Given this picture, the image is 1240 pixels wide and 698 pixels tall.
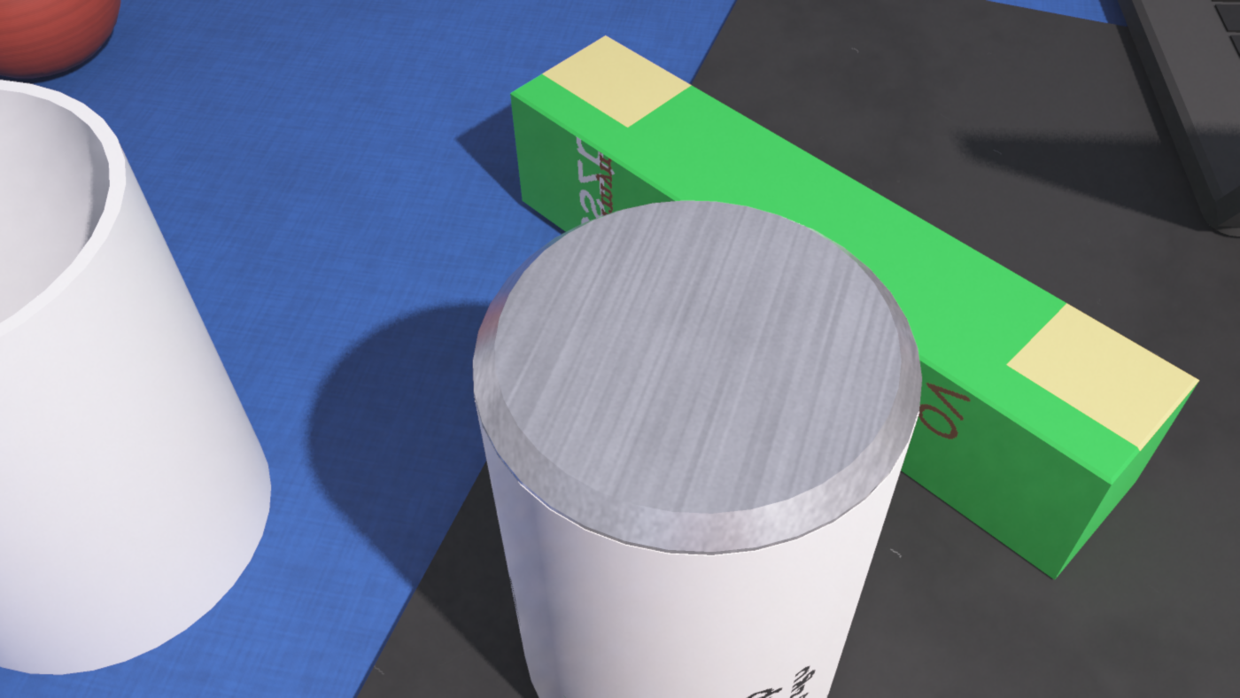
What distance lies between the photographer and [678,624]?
18.0 cm

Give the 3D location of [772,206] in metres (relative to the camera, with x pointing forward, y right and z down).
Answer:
(0.296, 0.041, -0.038)

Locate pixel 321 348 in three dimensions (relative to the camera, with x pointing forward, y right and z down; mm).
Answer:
(329, -88, 0)

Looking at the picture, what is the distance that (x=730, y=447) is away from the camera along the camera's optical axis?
0.551 ft

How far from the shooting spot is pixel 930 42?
415mm

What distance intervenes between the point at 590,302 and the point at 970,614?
0.462ft

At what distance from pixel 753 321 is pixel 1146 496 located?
0.529 feet

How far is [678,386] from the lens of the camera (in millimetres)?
176

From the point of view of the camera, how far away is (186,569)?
0.261m

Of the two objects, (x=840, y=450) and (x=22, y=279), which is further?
(x=22, y=279)

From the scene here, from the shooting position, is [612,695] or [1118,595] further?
[1118,595]

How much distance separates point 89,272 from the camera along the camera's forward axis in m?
0.202

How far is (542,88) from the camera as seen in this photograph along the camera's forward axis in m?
0.330

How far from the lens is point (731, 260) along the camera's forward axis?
193 mm

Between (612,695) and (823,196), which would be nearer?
(612,695)

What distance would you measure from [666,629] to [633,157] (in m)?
0.162

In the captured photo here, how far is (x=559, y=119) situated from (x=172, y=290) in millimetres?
127
